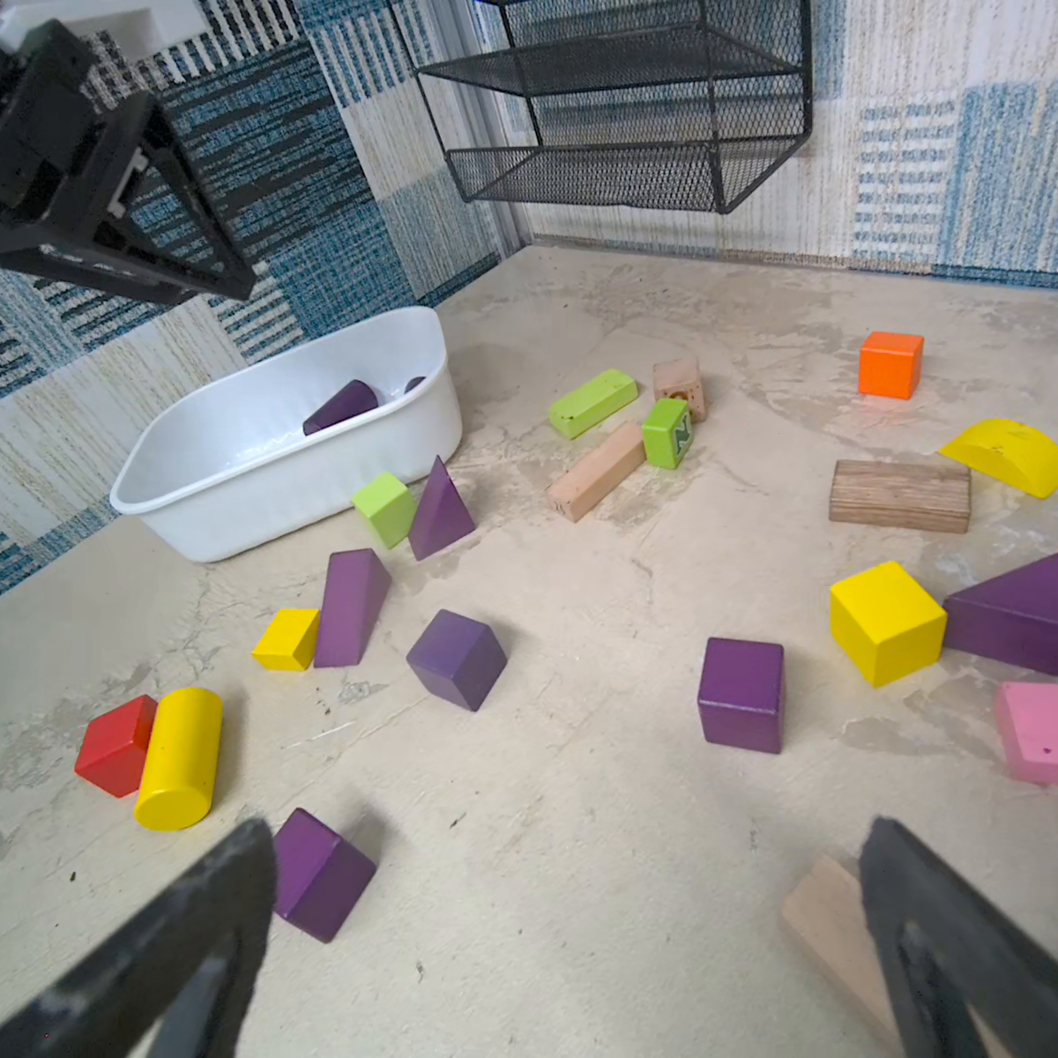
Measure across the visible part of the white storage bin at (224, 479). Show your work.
Real size ~ 22.9 cm
Edges: (118, 511), (449, 374)
Size in pixels = sqrt((449 - 118)**2 + (511 - 374)**2) = 358 px
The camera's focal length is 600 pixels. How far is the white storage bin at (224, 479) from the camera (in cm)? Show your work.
Depth = focal length * real size / size in pixels = 600 * 22.9 / 358 = 38.4 cm
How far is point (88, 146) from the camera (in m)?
0.225
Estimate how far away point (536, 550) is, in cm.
35.3
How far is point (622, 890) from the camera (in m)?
0.217
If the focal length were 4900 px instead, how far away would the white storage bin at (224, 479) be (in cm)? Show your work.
Depth = focal length * real size / size in pixels = 4900 * 22.9 / 358 = 313.4 cm
